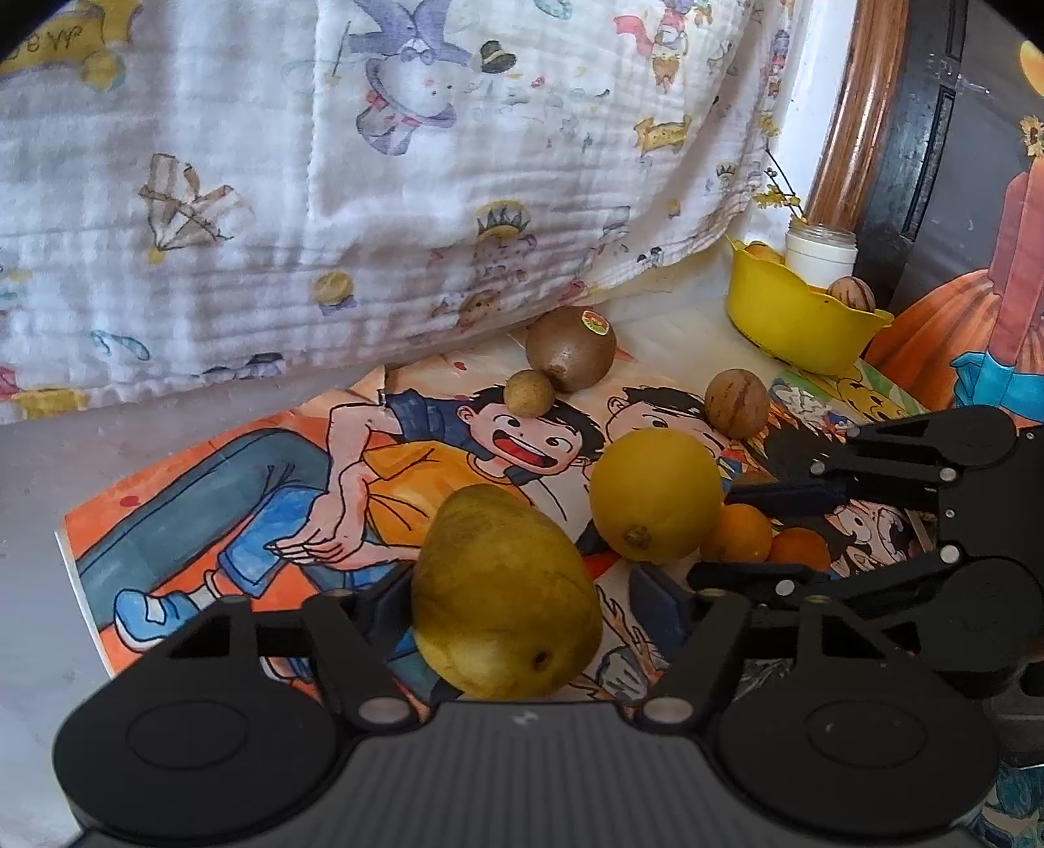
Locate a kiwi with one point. (571,347)
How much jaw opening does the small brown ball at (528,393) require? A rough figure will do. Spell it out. three centimetres
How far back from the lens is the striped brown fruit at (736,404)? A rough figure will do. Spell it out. twenty-nine centimetres
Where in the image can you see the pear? (506,597)
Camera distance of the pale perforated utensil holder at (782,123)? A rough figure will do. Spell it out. no pale perforated utensil holder in this image
